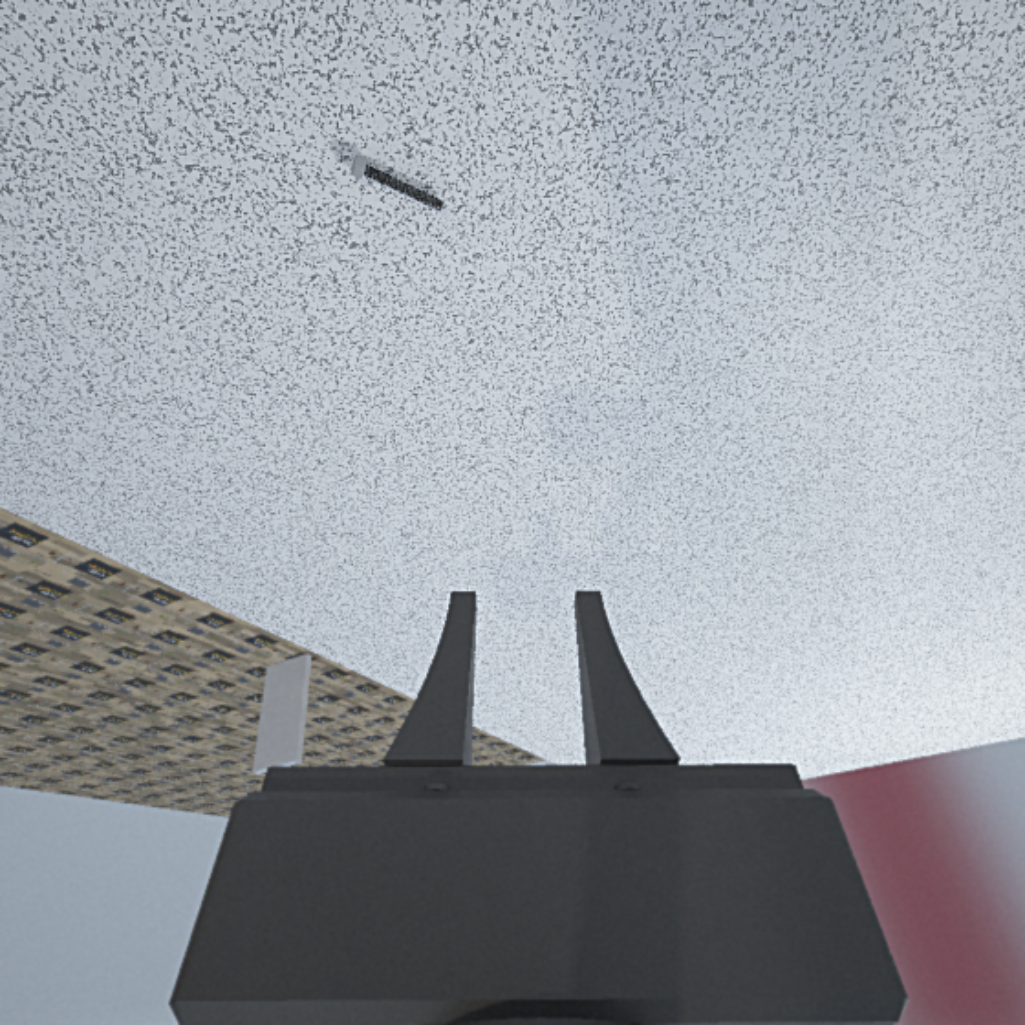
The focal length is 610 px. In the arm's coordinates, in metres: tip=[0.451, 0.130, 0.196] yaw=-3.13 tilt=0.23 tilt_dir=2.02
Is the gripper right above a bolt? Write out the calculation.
Bolt: pixel (394, 183)
Going straight down, the gripper lands at: (484, 280)
Gap right in the picture ≈ -0.029 m
Gap up in the picture ≈ 0.040 m
Picture right, in the arm's axes = (cos(yaw), sin(yaw)) = (cos(-3.13), sin(-3.13)) = (-1.000, -0.012)
Picture up, in the arm's axes = (-sin(yaw), cos(yaw)) = (0.012, -1.000)
Move = gap right · picture right + gap up · picture up = -0.029 · (-1.000, -0.012) + 0.040 · (0.012, -1.000) = (0.029, -0.040) m
Target = tip + move = (0.451, 0.130) + (0.029, -0.040) = (0.480, 0.090) m
Length of the move = √(0.029² + (-0.040)²) = 0.049 m
Lined up (within 0.02 m)? 0.049 ≥ 0.02, so no
